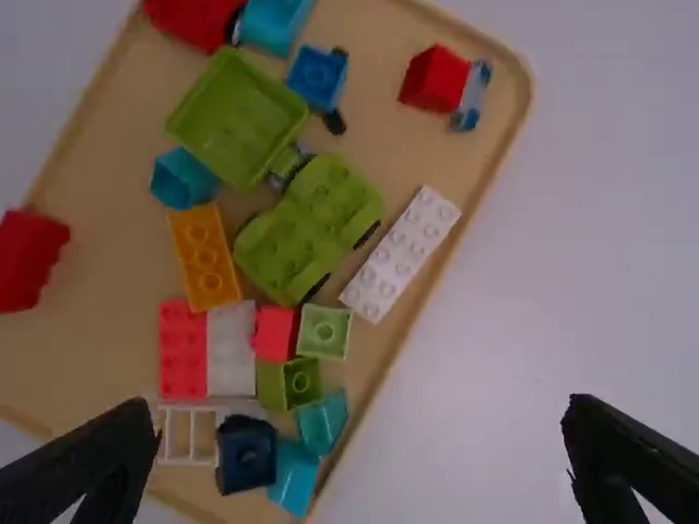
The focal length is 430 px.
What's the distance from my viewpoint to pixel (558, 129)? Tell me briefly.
Pixel (558, 129) sits 0.299 m from the camera.
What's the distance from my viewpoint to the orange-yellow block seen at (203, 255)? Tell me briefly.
The orange-yellow block seen at (203, 255) sits 0.270 m from the camera.
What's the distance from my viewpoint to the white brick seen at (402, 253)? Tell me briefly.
The white brick seen at (402, 253) sits 0.285 m from the camera.
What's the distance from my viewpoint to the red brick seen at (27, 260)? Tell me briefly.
The red brick seen at (27, 260) sits 0.266 m from the camera.
